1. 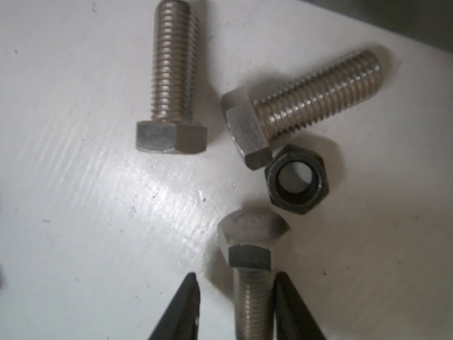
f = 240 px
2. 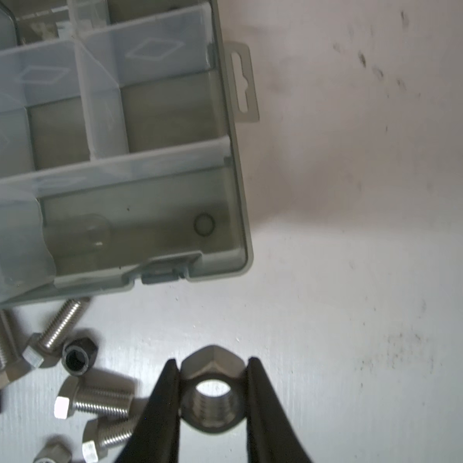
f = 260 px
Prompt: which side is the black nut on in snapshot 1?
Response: Right.

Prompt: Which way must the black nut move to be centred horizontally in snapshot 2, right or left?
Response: Right.

